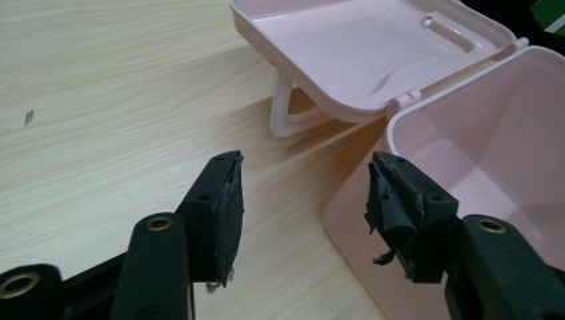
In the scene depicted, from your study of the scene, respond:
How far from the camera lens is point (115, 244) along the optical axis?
21.3cm

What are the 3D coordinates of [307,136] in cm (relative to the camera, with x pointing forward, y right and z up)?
(30.4, 2.6, 2.5)

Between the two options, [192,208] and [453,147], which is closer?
[192,208]

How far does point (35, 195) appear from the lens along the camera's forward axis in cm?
21.9

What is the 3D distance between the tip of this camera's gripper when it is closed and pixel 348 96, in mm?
109

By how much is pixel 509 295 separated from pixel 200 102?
28.9 centimetres

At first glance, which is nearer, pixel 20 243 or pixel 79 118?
pixel 20 243

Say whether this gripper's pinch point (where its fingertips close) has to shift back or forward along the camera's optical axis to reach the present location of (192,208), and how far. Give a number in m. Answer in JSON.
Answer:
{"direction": "back", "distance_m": 0.042}

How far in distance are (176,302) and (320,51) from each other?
0.747 feet

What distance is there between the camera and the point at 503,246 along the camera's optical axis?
0.203ft

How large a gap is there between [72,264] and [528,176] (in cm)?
40.7

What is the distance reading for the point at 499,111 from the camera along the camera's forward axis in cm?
28.6

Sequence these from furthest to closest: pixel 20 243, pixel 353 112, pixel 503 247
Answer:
1. pixel 20 243
2. pixel 353 112
3. pixel 503 247

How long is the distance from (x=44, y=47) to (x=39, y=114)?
0.290 ft

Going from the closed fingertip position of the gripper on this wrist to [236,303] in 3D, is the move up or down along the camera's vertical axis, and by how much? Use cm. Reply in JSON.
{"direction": "down", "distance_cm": 9.7}

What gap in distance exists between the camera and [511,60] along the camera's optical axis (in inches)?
8.74

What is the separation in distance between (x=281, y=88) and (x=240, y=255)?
13.4cm

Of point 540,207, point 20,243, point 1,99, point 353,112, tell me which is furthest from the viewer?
point 540,207

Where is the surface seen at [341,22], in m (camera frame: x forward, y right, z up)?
(0.275, 0.057, 0.132)

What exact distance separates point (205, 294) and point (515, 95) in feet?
1.058

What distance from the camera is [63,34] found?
0.306m

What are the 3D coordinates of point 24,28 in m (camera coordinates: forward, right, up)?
(0.299, -0.268, 0.137)

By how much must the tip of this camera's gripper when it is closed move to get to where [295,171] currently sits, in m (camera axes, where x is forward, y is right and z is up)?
(0.165, 0.003, -0.003)

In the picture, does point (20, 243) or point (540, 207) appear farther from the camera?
point (540, 207)

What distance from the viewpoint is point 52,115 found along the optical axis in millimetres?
256

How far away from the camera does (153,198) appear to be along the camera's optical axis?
0.237m

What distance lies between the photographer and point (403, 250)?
0.271ft
